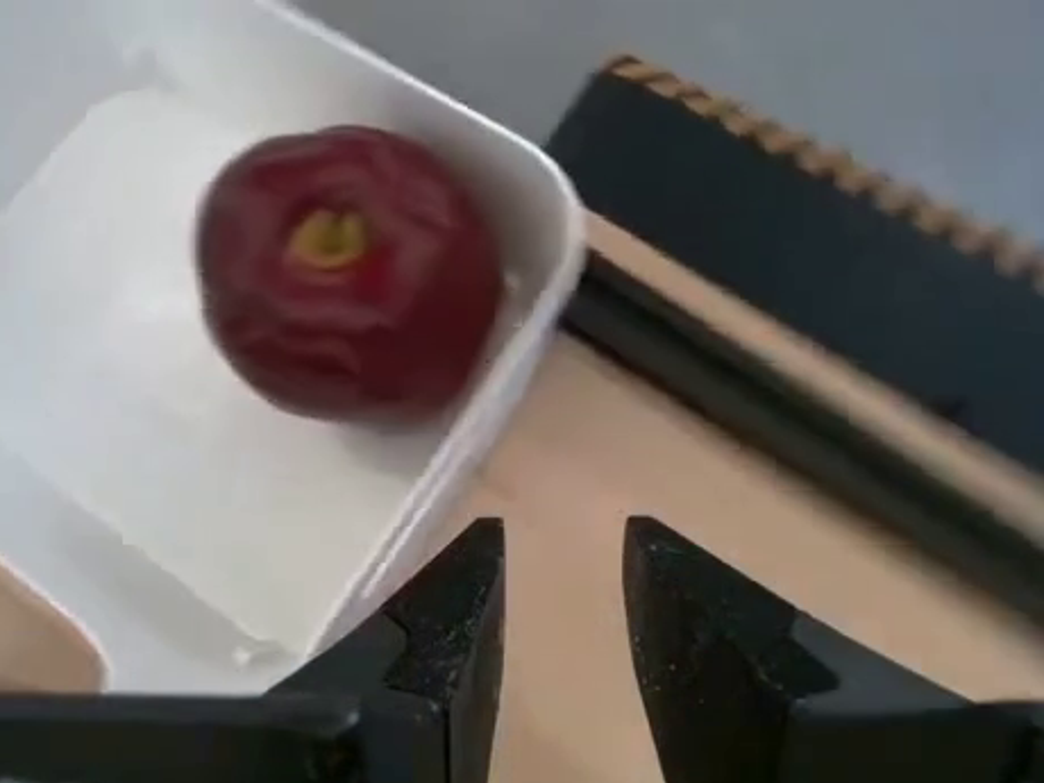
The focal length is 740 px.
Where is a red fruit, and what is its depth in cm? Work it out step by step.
Position in the image: (352, 273)
Opposite edges: (200, 273), (500, 273)
Size in pixels = 500 − 200 = 300 px
True size ≈ 6.4 cm
Distance from the camera = focal length × true size ÷ size in pixels = 740 × 6.4 ÷ 300 = 15.8 cm
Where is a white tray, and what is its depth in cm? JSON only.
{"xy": [103, 432], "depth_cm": 22.9}
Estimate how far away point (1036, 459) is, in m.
0.213
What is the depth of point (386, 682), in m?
0.060
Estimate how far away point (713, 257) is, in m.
0.231
